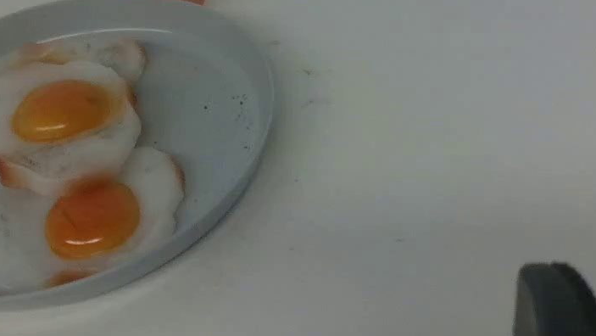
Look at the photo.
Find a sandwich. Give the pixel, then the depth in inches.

I don't see the sandwich anywhere in the frame.

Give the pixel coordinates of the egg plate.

(x=206, y=96)

